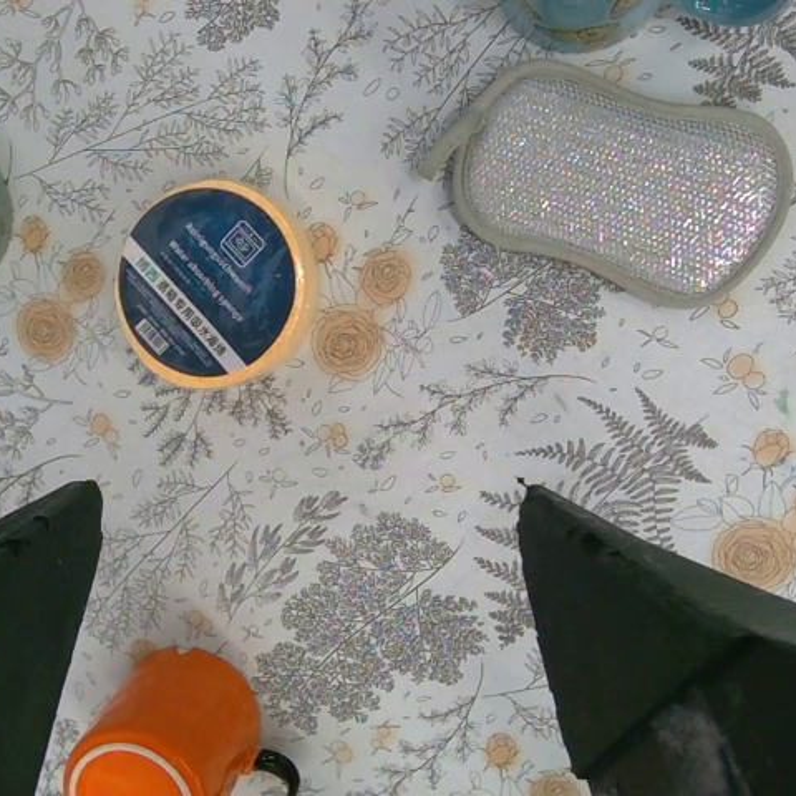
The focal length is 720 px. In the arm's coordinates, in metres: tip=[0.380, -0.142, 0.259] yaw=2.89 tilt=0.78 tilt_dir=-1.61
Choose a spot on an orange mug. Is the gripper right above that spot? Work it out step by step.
Orange mug: pixel (168, 745)
Where the gripper would land: (402, 391)
Error right in the image ≈ -0.108 m
Error up in the image ≈ -0.175 m
Image right, in the arm's axes = (cos(yaw), sin(yaw)) = (cos(2.89), sin(2.89)) = (-0.969, 0.249)
Image up, in the arm's axes = (-sin(yaw), cos(yaw)) = (-0.249, -0.969)
Move = error right * image right + error up * image up = -0.108 * (-0.969, 0.249) + (-0.175) * (-0.249, -0.969) = (0.148, 0.143) m
New position = tip + move = (0.380, -0.142) + (0.148, 0.143) = (0.528, 0.001) m
Distance to move = sqrt(0.148^2 + 0.143^2) = 0.206 m
Lined up (within 0.02 m)? 0.206 >= 0.02, so no
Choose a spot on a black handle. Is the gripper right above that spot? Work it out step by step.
Black handle: pixel (269, 762)
Where the gripper would land: (402, 391)
Error right in the image ≈ -0.073 m
Error up in the image ≈ -0.222 m
Image right, in the arm's axes = (cos(yaw), sin(yaw)) = (cos(2.89), sin(2.89)) = (-0.969, 0.249)
Image up, in the arm's axes = (-sin(yaw), cos(yaw)) = (-0.249, -0.969)
Move = error right * image right + error up * image up = -0.073 * (-0.969, 0.249) + (-0.222) * (-0.249, -0.969) = (0.126, 0.197) m
New position = tip + move = (0.380, -0.142) + (0.126, 0.197) = (0.506, 0.055) m
Distance to move = sqrt(0.126^2 + 0.197^2) = 0.234 m
Lined up (within 0.02 m)? 0.234 >= 0.02, so no
